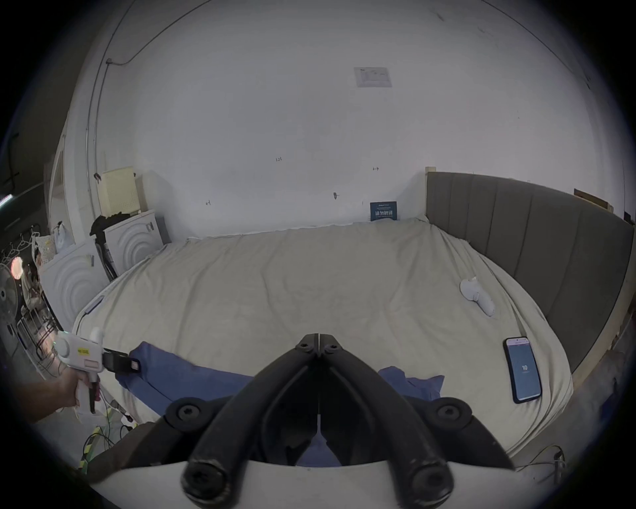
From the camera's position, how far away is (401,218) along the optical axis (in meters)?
1.181

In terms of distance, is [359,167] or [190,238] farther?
[190,238]

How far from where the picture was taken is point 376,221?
3.744 feet

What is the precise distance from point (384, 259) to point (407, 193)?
731 mm

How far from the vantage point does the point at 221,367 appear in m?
0.313

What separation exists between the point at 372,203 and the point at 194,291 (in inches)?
43.16

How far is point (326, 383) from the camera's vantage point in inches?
3.32

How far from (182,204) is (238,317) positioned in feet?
4.705

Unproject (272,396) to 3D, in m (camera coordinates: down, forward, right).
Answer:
(0.052, 0.056, -0.017)

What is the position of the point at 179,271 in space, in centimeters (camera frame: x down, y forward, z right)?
(8.1, 74.0, -66.1)

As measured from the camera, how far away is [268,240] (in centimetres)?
101.4

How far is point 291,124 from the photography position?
1.012 metres

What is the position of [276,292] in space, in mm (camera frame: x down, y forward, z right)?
(111, 546, -124)

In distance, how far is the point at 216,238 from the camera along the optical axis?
1.210 m

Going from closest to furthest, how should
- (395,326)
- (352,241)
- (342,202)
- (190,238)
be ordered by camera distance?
1. (395,326)
2. (352,241)
3. (342,202)
4. (190,238)

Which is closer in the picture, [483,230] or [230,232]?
[483,230]

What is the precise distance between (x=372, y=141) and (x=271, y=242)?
0.868 meters

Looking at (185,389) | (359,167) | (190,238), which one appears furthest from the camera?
(190,238)

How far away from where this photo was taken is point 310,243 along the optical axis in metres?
0.886

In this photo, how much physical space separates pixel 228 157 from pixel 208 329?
3.937 feet

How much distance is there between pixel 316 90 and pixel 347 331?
1313 mm

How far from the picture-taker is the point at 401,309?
408 millimetres

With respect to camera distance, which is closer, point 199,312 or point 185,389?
point 185,389
